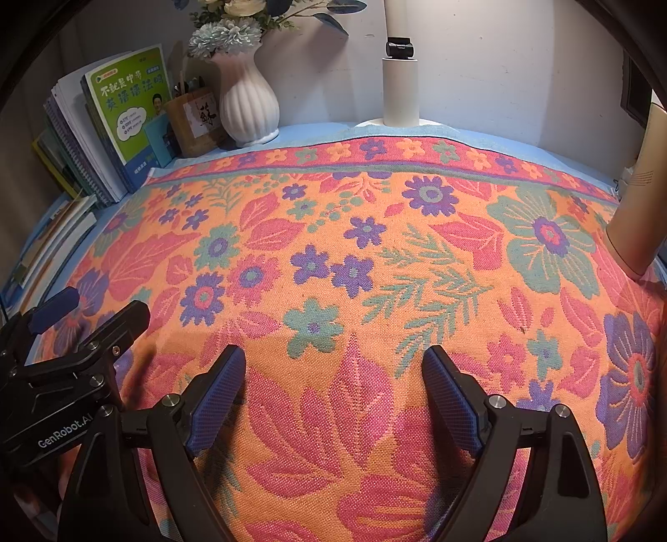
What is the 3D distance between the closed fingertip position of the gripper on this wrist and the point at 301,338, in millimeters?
18

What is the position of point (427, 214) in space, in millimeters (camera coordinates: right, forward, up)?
(74, 183, 49)

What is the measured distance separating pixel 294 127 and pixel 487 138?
1.054ft

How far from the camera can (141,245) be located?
0.207m

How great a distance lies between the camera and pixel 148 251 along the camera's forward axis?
20.2cm

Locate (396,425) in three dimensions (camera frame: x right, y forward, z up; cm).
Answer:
(2.9, 9.9, -6.6)

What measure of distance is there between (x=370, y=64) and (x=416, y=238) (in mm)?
317

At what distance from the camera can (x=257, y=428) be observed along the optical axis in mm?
104

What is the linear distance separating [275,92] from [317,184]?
0.274 meters

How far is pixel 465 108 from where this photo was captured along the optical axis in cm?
29.8

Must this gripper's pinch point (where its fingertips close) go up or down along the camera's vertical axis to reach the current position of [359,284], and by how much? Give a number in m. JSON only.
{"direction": "up", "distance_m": 0.033}

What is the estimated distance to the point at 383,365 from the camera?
0.118m

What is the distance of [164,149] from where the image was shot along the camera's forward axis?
0.378 m

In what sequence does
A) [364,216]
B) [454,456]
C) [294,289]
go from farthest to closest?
[364,216] → [294,289] → [454,456]

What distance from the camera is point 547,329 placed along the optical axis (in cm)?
11.2

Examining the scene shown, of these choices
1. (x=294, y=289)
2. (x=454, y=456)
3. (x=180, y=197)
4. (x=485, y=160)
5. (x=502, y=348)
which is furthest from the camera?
(x=180, y=197)

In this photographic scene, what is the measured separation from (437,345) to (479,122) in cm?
39.5

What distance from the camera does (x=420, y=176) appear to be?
0.213 m

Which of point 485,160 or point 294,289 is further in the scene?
point 485,160

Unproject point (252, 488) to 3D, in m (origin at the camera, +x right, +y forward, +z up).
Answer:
(-0.037, 0.084, -0.097)

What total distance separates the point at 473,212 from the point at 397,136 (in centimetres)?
12.2

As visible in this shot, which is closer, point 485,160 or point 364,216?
point 364,216

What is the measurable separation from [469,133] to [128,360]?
0.497 m

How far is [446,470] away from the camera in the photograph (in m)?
0.081

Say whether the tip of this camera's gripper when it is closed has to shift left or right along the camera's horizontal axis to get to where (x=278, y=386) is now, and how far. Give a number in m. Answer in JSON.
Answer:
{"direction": "left", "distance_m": 0.027}

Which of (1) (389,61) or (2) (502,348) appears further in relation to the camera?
(1) (389,61)

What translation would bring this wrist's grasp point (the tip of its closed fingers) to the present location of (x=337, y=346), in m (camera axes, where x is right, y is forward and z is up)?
(0.002, -0.002, 0.001)
